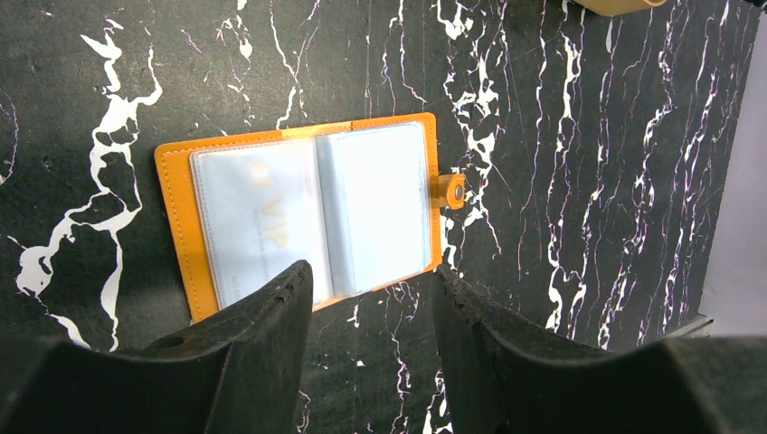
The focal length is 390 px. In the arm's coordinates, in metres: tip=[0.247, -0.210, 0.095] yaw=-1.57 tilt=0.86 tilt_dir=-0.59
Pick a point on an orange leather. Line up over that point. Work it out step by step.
Orange leather: pixel (171, 153)
Going straight down, the gripper lands at: (299, 233)
Gap right in the picture ≈ -0.058 m
Gap up in the picture ≈ 0.042 m
Picture right, in the arm's axes = (cos(yaw), sin(yaw)) = (cos(-1.57), sin(-1.57)) = (0.001, -1.000)
Picture up, in the arm's axes = (-sin(yaw), cos(yaw)) = (1.000, 0.001)
Move = gap right · picture right + gap up · picture up = -0.058 · (0.001, -1.000) + 0.042 · (1.000, 0.001) = (0.042, 0.058) m
New position = tip + move = (0.247, -0.210) + (0.042, 0.058) = (0.289, -0.152) m
Length of the move = √(0.042² + 0.058²) = 0.072 m
Lined up before moving (within 0.02 m)? 0.072 ≥ 0.02, so no
